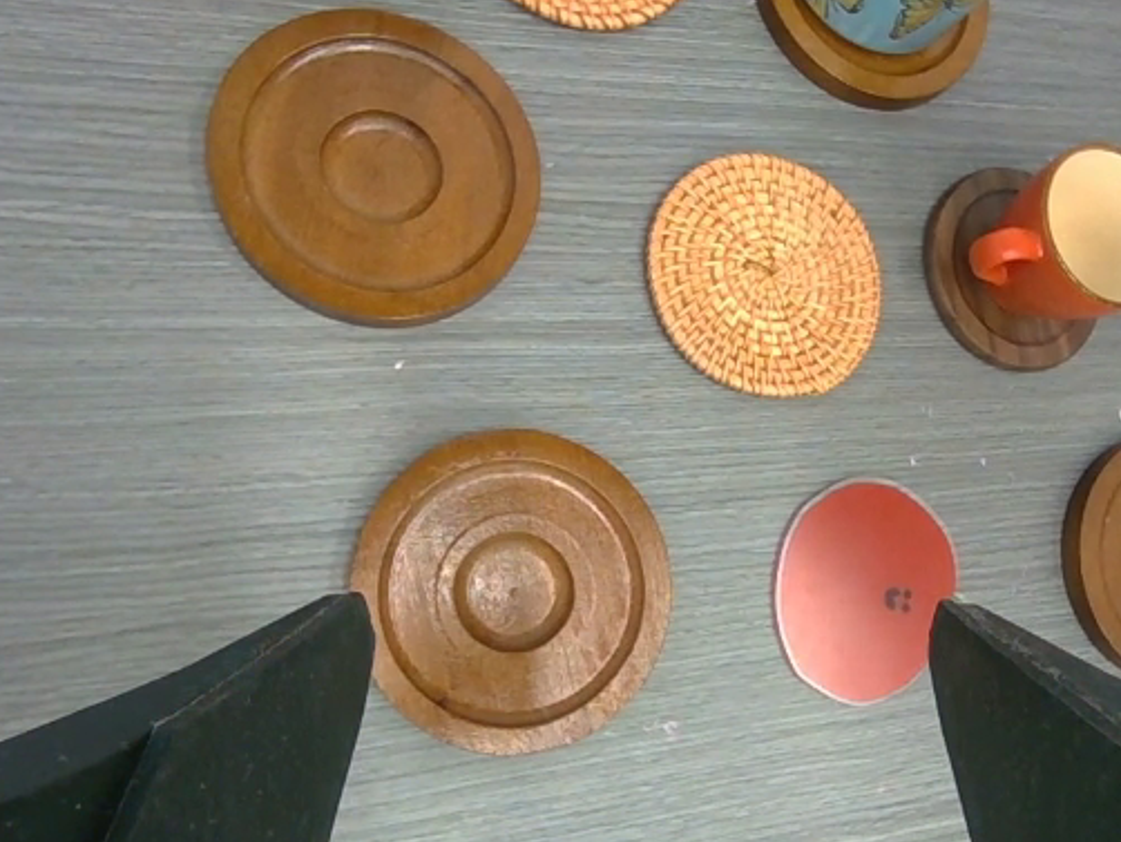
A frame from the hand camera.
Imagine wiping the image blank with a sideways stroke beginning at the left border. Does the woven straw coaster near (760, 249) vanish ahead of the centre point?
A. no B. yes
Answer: A.
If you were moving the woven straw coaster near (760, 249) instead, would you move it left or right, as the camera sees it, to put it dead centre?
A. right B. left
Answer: B.
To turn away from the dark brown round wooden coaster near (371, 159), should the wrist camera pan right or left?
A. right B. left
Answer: A.
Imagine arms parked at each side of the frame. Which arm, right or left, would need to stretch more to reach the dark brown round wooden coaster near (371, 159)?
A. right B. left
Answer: A.
